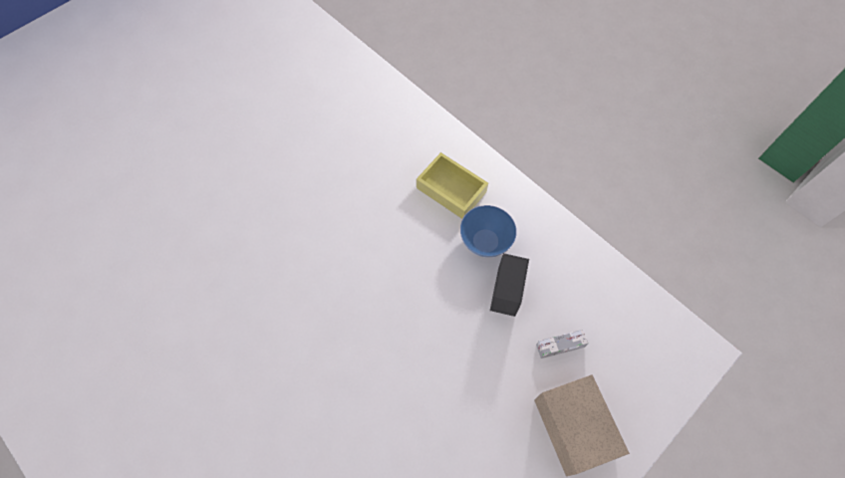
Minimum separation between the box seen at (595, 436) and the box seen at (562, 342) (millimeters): 51
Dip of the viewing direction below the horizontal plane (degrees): 64
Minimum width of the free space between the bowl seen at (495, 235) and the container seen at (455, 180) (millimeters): 11
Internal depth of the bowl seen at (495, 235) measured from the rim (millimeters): 42
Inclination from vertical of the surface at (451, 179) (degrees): 89
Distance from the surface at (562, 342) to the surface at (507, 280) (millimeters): 128
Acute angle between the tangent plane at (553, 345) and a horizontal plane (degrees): 0
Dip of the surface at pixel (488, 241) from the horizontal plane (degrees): 0
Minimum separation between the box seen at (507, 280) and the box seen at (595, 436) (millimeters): 131
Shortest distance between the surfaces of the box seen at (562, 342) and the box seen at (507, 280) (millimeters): 54
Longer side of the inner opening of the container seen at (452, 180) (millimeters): 94
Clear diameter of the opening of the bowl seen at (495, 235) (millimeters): 92
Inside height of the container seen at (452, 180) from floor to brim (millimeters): 27
